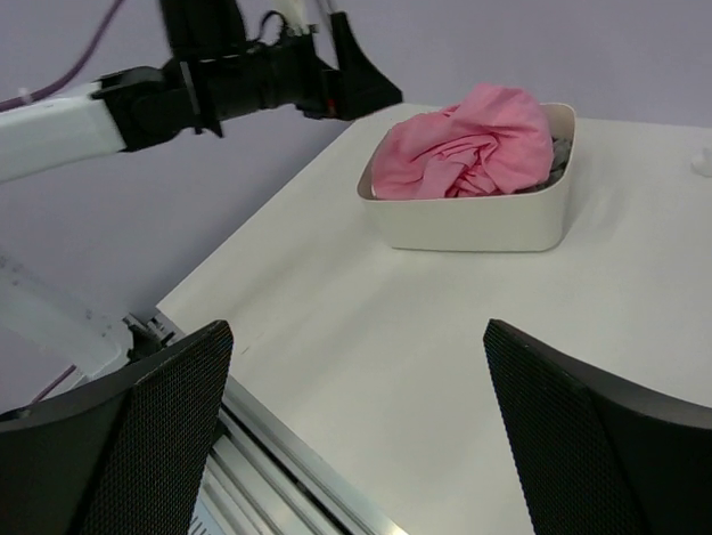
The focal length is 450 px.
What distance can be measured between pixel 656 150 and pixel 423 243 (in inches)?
14.71

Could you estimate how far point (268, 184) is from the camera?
101.5 centimetres

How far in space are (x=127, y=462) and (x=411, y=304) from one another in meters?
0.56

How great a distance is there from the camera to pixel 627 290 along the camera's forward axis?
0.52 m

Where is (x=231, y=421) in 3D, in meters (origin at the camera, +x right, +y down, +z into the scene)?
(-0.171, 0.212, 0.614)

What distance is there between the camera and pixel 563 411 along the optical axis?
0.09 metres

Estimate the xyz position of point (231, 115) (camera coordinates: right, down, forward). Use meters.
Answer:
(-0.117, -0.143, 0.422)

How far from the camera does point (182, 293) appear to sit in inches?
33.95

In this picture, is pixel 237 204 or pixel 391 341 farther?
pixel 237 204

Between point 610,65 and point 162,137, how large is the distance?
0.66 metres

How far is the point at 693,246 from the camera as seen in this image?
530 millimetres

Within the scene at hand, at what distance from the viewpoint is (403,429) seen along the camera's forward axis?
0.51 m

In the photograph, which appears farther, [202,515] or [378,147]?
[378,147]

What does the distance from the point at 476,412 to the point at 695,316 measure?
0.26 m

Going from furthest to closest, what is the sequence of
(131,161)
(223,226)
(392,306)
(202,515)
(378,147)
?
1. (223,226)
2. (131,161)
3. (378,147)
4. (392,306)
5. (202,515)

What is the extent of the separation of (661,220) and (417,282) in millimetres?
328

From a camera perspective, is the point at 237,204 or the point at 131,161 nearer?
the point at 131,161

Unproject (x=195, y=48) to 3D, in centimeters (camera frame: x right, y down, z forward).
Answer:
(-13.6, -18.6, 37.8)

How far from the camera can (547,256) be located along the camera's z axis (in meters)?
0.60

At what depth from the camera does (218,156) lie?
91.0cm

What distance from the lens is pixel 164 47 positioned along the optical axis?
2.531ft

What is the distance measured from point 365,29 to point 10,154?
778 mm

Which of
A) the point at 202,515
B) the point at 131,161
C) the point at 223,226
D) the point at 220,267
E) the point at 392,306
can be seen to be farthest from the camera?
the point at 223,226
